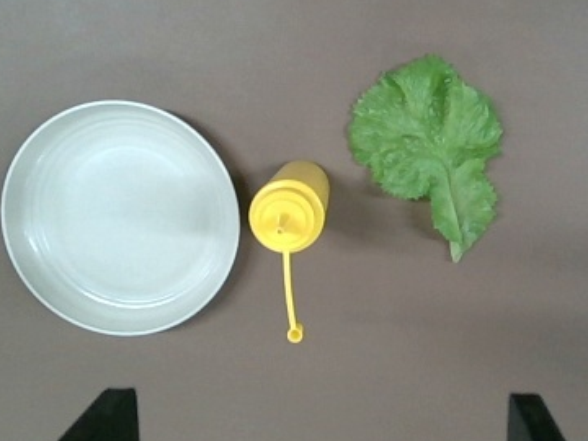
If you removed whichever of the lettuce leaf or the yellow squeeze bottle located at (288, 208) is further right in the image, which would remain? Format: JSON
Answer: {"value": "the yellow squeeze bottle"}
Seen by the camera, which item is not farther left, the lettuce leaf or the yellow squeeze bottle located at (288, 208)? Format: JSON
Answer: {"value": "the lettuce leaf"}
